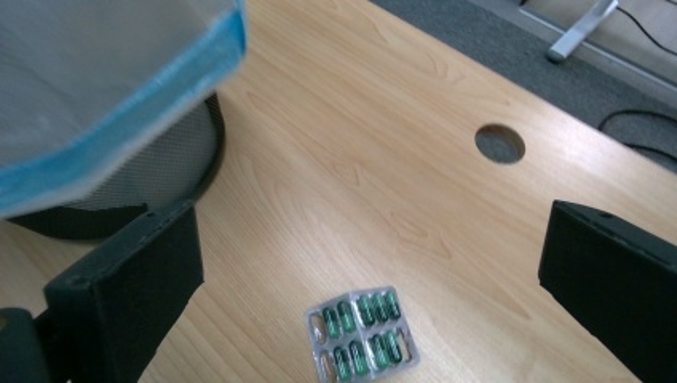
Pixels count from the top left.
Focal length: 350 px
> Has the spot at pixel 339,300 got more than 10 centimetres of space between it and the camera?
Yes
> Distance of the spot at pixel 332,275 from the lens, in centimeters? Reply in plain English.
The distance between the lens and the spot at pixel 332,275 is 27.4 centimetres.
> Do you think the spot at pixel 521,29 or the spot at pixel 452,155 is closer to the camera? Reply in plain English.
For the spot at pixel 521,29 versus the spot at pixel 452,155, closer to the camera is the spot at pixel 452,155.
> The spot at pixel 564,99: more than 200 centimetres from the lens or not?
No
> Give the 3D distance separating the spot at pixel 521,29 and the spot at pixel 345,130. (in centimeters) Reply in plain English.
The 3D distance between the spot at pixel 521,29 and the spot at pixel 345,130 comes to 141.2 centimetres.
